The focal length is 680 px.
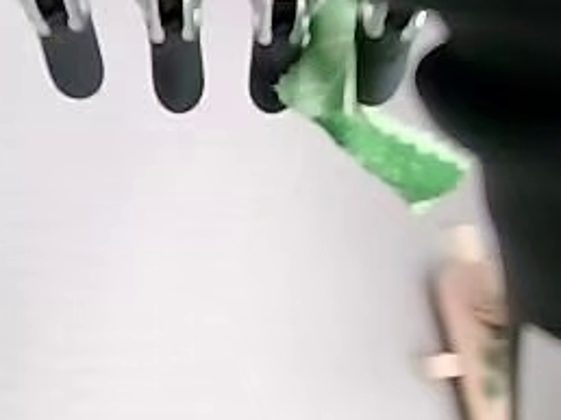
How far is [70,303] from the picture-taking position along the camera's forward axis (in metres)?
0.648

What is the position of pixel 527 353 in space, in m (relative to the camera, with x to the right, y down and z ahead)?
(0.037, 0.022, 0.103)

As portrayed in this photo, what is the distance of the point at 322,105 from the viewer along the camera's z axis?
15.1cm

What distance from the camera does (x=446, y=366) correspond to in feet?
2.919

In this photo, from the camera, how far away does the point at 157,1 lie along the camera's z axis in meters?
0.151

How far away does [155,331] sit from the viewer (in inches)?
27.35

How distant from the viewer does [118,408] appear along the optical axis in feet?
2.095

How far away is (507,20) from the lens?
0.066 metres

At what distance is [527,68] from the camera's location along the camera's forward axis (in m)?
0.069

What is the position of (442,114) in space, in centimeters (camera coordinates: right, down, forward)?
(1.8, -1.0, 8.1)

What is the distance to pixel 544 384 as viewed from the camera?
0.333 feet
